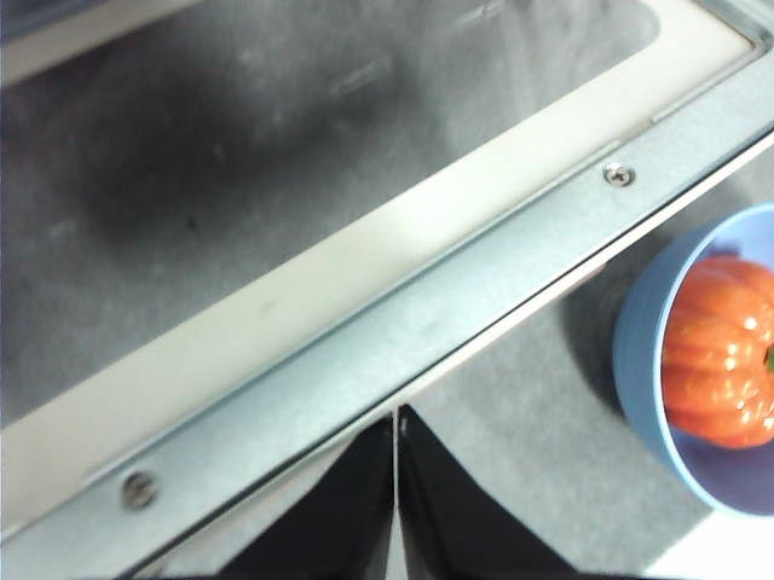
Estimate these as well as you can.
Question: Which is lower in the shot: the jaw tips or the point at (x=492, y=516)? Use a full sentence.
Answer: The point at (x=492, y=516) is lower in the shot.

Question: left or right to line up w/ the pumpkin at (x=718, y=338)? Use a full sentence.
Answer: The pumpkin at (x=718, y=338) is positioned to the gripper's right.

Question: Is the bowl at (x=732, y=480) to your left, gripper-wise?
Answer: no

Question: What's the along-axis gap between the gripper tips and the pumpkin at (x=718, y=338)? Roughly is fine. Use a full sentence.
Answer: In the pointing direction, the distance still to close between the jaws and the pumpkin at (x=718, y=338) is 0.10 m.

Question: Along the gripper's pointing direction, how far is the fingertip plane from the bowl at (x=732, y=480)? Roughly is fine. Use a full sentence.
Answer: The axial distance from the jaws to the bowl at (x=732, y=480) is 0.10 m.

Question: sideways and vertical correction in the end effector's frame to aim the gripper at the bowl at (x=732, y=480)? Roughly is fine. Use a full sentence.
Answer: Aligning the claw with the bowl at (x=732, y=480) in the gripper frame takes 0.15 m right and 0.10 m down.

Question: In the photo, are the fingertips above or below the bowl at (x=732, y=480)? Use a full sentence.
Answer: In the photo, the fingertips are above the bowl at (x=732, y=480).

